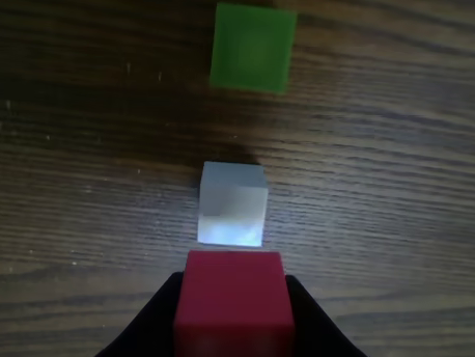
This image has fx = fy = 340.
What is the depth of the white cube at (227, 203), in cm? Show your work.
Actual size ≈ 2.5 cm
Edges: (199, 202), (266, 206)
Apparent size = √((266 − 199)² + (206 − 202)²) = 67 px
Distance = focal length × actual size / apparent size = 340 × 2.5 / 67 = 12.7 cm
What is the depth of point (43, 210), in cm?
15.7
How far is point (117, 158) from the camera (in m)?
0.15
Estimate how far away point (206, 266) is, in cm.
8.9
